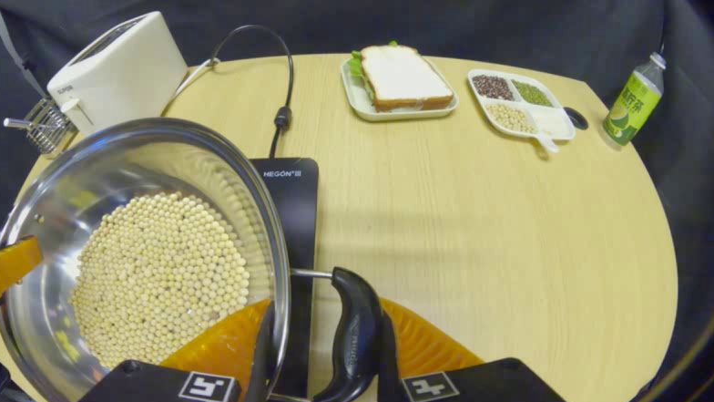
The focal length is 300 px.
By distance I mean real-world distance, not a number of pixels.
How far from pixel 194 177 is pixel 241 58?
16.68 inches

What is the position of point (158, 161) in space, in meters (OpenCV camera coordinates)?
(-0.153, -0.034, 0.189)

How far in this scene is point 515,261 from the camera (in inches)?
10.52

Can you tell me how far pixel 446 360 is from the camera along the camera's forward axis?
85 millimetres

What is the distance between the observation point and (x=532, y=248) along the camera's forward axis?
0.274 meters

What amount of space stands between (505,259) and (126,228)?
1.168ft

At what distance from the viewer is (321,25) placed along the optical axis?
0.491 metres

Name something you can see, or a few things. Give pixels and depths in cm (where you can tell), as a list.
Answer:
- beans (159, 278): 17.5 cm
- sandwich tray (363, 104): 36.9 cm
- desk (514, 246): 27.6 cm
- induction cooktop (292, 237): 22.1 cm
- divided dish (519, 105): 37.0 cm
- bottle (633, 101)

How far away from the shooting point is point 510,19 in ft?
1.528

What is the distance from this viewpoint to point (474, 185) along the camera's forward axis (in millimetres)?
317

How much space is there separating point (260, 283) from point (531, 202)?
0.303 m

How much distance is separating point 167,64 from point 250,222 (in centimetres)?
41.4

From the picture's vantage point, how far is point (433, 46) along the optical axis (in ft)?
1.787

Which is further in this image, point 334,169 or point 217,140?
point 334,169

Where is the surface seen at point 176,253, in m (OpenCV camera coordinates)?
(-0.133, 0.047, 0.186)

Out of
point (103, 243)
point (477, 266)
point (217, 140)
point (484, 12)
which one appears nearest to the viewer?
point (217, 140)

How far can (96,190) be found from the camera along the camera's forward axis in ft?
0.598
